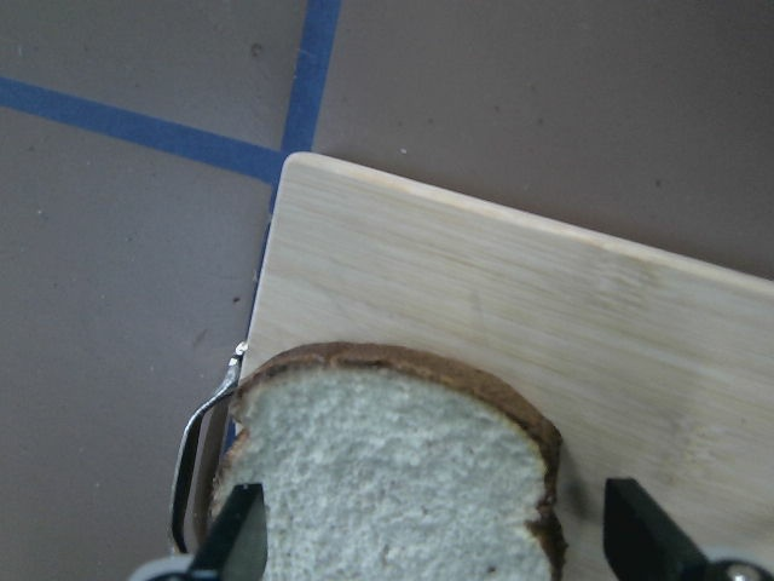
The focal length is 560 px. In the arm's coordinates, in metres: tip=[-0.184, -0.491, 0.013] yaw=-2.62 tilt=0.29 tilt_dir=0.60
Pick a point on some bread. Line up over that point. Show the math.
Bread: pixel (399, 484)
Spot straight below the gripper: (431, 494)
Offset right in the picture ≈ -0.006 m
Offset up in the picture ≈ 0.007 m
Picture right, in the arm's axes = (cos(yaw), sin(yaw)) = (cos(-2.62), sin(-2.62)) = (-0.867, -0.498)
Picture up, in the arm's axes = (-sin(yaw), cos(yaw)) = (0.498, -0.867)
Move = offset right × picture right + offset up × picture up = -0.006 × (-0.867, -0.498) + 0.007 × (0.498, -0.867) = (0.009, -0.003) m
Target = tip + move = (-0.184, -0.491) + (0.009, -0.003) = (-0.175, -0.494) m
Distance to move = √(0.009² + (-0.003)²) = 0.009 m
Lined up to begin with (within 0.02 m)? 0.009 < 0.02, so yes
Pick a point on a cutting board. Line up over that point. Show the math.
Cutting board: pixel (484, 279)
Spot straight below the gripper: (431, 494)
Offset right in the picture ≈ 0.015 m
Offset up in the picture ≈ 0.063 m
Picture right, in the arm's axes = (cos(yaw), sin(yaw)) = (cos(-2.62), sin(-2.62)) = (-0.867, -0.498)
Picture up, in the arm's axes = (-sin(yaw), cos(yaw)) = (0.498, -0.867)
Move = offset right × picture right + offset up × picture up = 0.015 × (-0.867, -0.498) + 0.063 × (0.498, -0.867) = (0.018, -0.062) m
Target = tip + move = (-0.184, -0.491) + (0.018, -0.062) = (-0.166, -0.553) m
Distance to move = √(0.018² + (-0.062)²) = 0.065 m
Lined up to begin with (within 0.02 m)? 0.065 ≥ 0.02, so no
